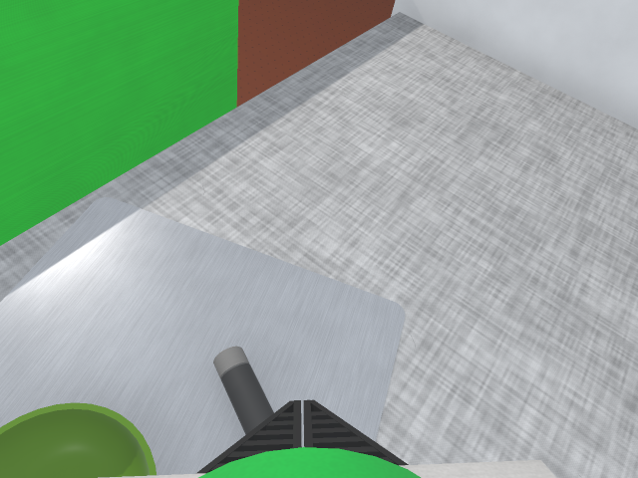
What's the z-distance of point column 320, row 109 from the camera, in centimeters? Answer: ~43.9 cm
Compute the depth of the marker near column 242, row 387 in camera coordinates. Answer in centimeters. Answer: ~24.7 cm
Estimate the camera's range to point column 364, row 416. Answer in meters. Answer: ~0.265 m
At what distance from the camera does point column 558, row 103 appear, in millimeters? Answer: ~513 mm
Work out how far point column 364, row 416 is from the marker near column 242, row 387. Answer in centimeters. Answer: ~7.3 cm
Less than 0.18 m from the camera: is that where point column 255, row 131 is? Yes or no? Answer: no
